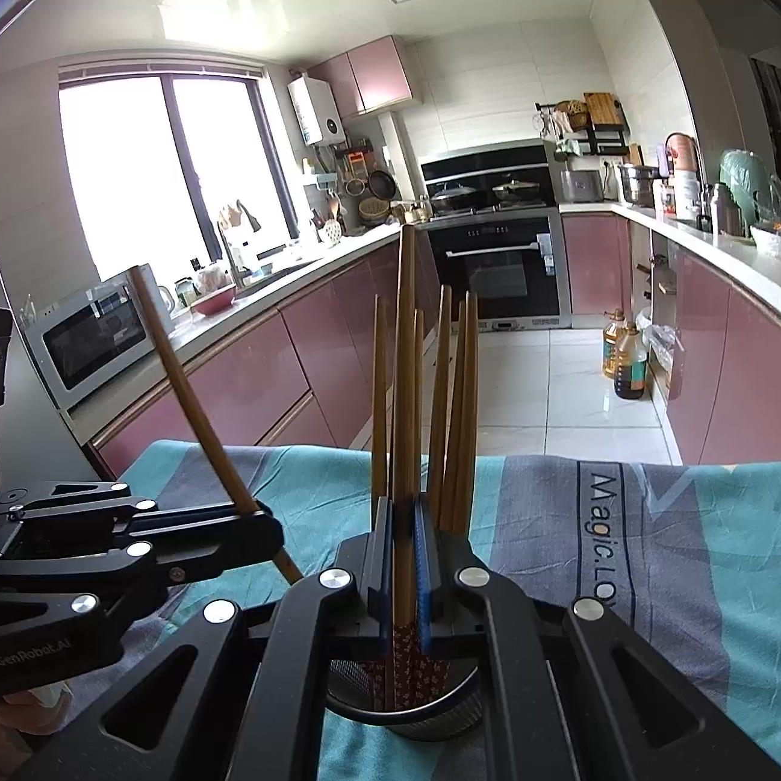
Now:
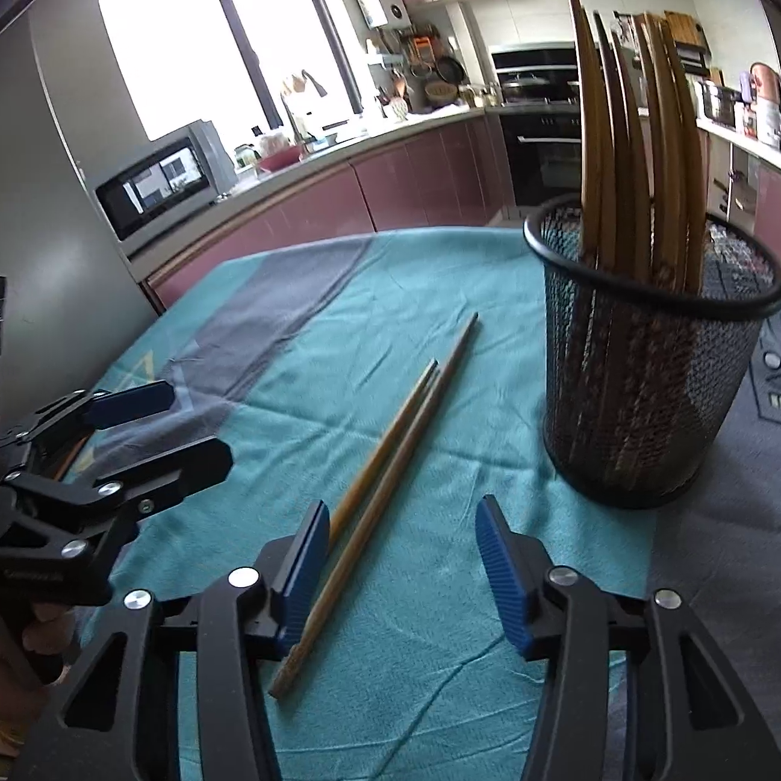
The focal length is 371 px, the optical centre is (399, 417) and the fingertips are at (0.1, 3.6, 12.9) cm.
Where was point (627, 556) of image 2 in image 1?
[416, 772]
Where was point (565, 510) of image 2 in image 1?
[374, 740]
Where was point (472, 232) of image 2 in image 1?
[346, 456]
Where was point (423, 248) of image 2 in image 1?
[306, 474]
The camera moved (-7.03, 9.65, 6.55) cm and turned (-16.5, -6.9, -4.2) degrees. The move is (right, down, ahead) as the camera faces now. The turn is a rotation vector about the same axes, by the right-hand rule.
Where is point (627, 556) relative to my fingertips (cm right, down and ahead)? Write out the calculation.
In image 1: (416, 772)
Lens distortion: too large to triangulate
Depth ~ 11.2 cm
Right of the camera ~ 8.5 cm
Down from the camera ~ 5.2 cm
From the fingertips = (right, down, depth) - fingertips = (8.5, 5.2, 11.2) - (0.1, 3.6, 12.9) = (8.4, 1.6, -1.7) cm
If I closed now, would that point be between the fingertips? no
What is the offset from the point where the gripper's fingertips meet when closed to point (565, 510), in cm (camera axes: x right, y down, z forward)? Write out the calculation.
In image 1: (374, 740)
Lens distortion: too large to triangulate
Depth ~ 13.3 cm
Right of the camera ~ 6.6 cm
Down from the camera ~ 3.7 cm
From the fingertips = (right, down, depth) - fingertips = (6.6, 3.7, 13.3) - (0.1, 3.6, 12.9) = (6.5, 0.1, 0.4) cm
If I closed now, would that point be between the fingertips? no
